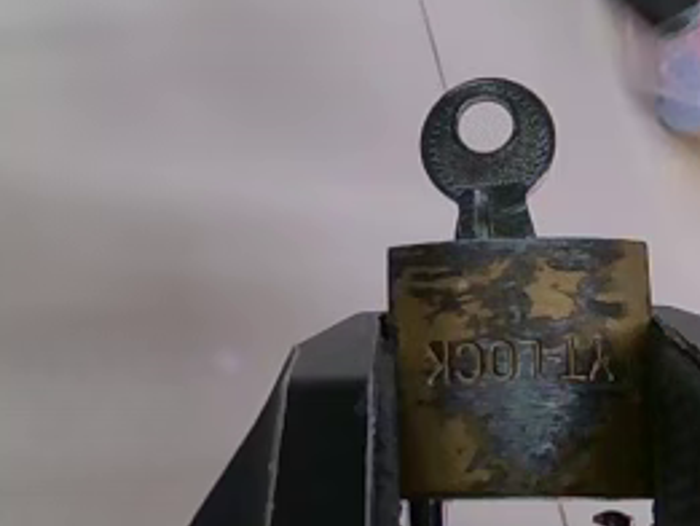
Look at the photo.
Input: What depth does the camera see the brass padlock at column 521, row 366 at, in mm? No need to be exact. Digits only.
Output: 93
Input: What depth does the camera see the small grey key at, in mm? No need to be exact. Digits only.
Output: 106
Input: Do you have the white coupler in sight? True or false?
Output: false
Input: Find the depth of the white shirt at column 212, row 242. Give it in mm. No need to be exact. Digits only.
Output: no white shirt in view
